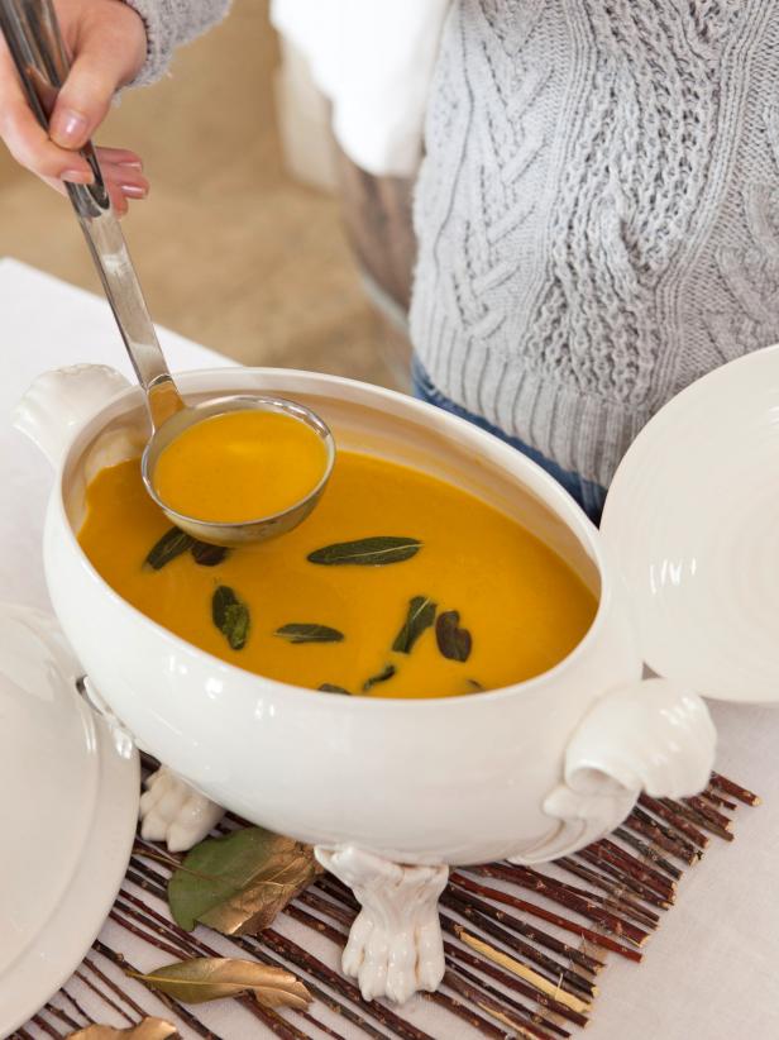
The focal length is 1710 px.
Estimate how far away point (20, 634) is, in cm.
94.0
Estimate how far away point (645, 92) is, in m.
1.008
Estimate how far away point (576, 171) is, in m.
1.045
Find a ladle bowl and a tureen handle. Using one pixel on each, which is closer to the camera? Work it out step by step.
Ladle bowl: at (239, 526), depth ≈ 81.8 cm
Tureen handle: at (626, 762), depth ≈ 72.9 cm
Comparison: 72.9 < 81.8
Closer: tureen handle
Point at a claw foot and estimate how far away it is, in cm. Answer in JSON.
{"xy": [391, 922], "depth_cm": 84.6}
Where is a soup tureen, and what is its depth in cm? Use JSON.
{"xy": [372, 747], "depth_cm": 74.7}
